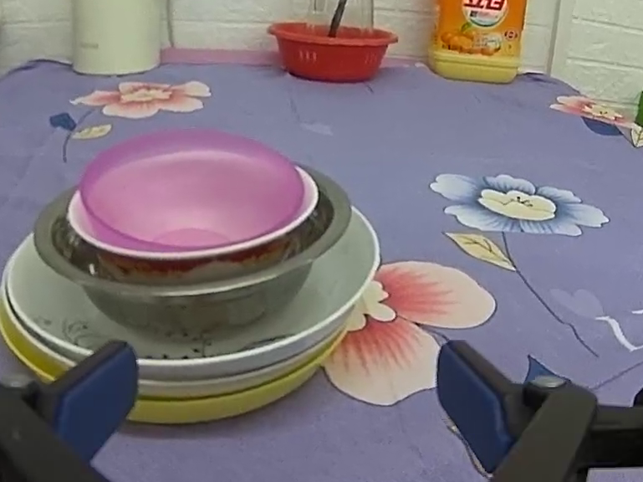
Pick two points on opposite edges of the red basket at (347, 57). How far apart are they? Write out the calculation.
Actual size: about 14.4 cm
Edges: (278, 48), (383, 57)
Apparent size = sqrt((383 - 278)^2 + (57 - 48)^2) = 105 px
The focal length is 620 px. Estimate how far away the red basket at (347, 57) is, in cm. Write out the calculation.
Depth = focal length * actual size / apparent size = 620 * 14.4 / 105 = 85.0 cm
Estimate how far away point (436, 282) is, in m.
0.358
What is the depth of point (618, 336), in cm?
31.1
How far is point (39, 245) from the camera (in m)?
0.249
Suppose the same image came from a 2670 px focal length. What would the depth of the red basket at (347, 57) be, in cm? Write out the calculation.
Depth = focal length * actual size / apparent size = 2670 * 14.4 / 105 = 366.2 cm
